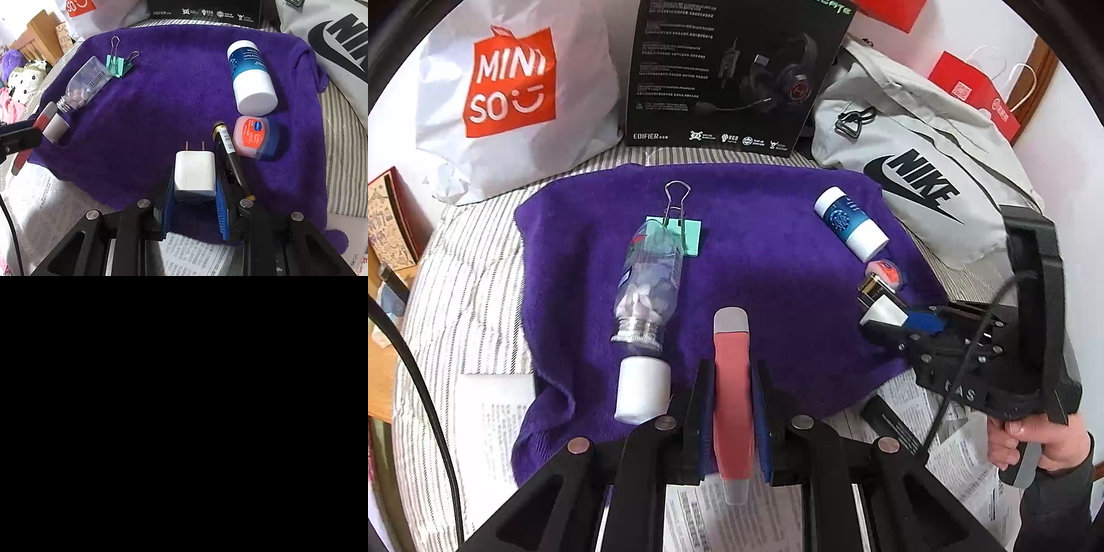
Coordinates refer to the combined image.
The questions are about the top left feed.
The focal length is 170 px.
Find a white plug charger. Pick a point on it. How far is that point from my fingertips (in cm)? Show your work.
Where the fingertips would meet: pixel (196, 174), depth ≈ 12.9 cm
White plug charger: pixel (194, 175), depth ≈ 10.3 cm
Forward = object depth − fingertip depth = 10.3 − 12.9 = -2.6 cm
Right of the fingertips ≈ -0.1 cm
Down from the fingertips ≈ -0.7 cm
Straight-line distance = √(forward² + right² + down²) = √((-2.6)² + (-0.1)² + (-0.7)²) = 2.7 cm
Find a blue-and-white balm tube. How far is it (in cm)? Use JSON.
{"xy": [249, 78], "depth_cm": 12.9}
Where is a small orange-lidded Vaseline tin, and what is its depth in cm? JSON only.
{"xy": [255, 138], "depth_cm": 11.9}
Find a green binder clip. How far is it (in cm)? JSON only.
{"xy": [118, 66], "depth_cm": 19.3}
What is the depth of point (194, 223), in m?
0.113
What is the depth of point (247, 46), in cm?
14.8
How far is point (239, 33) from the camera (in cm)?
17.0
